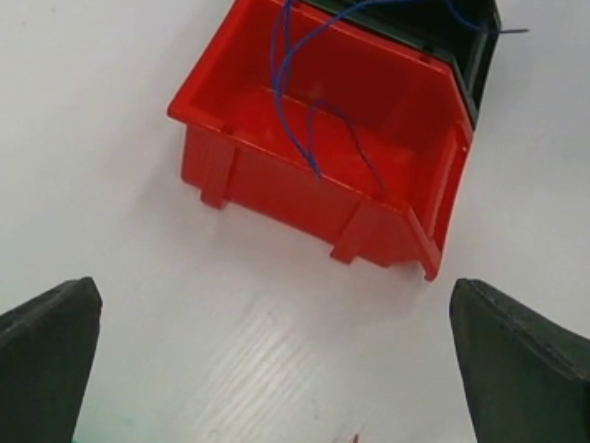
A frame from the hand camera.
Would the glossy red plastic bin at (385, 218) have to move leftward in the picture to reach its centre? yes
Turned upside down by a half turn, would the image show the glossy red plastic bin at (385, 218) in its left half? yes
